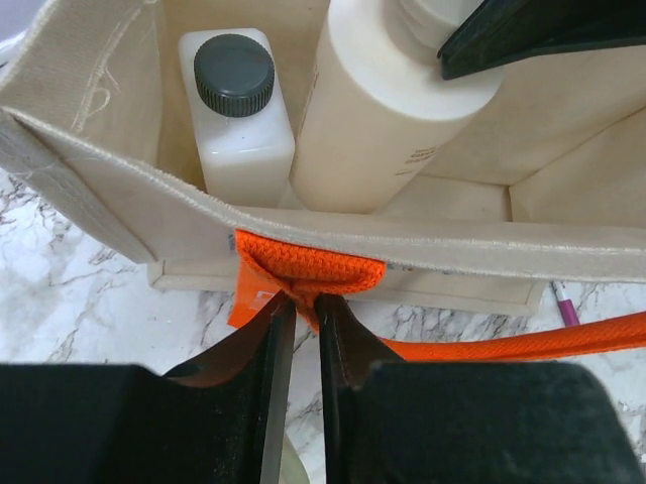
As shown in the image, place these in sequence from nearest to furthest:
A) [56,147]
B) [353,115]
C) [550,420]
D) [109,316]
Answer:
1. [550,420]
2. [56,147]
3. [353,115]
4. [109,316]

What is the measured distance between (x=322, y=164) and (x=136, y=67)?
8.9 cm

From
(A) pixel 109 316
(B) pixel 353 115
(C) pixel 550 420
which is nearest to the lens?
(C) pixel 550 420

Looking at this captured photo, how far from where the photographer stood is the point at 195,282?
1.042 ft

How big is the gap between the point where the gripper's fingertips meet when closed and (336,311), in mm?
35

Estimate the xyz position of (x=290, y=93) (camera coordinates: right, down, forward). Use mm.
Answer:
(-26, -109, 279)

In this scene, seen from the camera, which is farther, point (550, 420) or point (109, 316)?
point (109, 316)

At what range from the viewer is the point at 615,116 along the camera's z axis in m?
0.271

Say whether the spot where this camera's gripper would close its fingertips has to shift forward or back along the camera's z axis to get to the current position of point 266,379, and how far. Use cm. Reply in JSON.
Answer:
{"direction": "back", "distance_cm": 6.9}

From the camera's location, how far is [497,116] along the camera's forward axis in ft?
0.933

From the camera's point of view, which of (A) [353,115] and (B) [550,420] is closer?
(B) [550,420]

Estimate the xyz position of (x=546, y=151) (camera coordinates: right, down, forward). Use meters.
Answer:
(0.177, -0.077, 0.316)

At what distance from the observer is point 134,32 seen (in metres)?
0.121

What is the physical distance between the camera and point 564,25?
0.374 ft

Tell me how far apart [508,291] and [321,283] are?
31.9 centimetres

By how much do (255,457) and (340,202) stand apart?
16.0 centimetres

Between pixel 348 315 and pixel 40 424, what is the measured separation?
86 millimetres

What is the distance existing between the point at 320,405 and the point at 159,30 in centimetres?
27.4

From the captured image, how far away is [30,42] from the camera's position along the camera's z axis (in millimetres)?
83

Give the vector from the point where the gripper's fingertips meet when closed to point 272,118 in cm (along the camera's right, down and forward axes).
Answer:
(-1.9, -8.0, 3.8)

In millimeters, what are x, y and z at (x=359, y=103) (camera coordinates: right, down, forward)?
(12, -51, 139)

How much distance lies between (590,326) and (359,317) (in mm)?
182

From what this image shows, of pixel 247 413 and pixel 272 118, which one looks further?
pixel 272 118

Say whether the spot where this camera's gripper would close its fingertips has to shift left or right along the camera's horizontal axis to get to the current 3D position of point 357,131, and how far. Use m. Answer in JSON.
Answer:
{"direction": "right", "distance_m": 0.019}

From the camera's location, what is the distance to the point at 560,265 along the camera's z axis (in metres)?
0.120

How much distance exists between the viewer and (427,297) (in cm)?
35.2

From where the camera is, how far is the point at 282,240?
0.093 metres
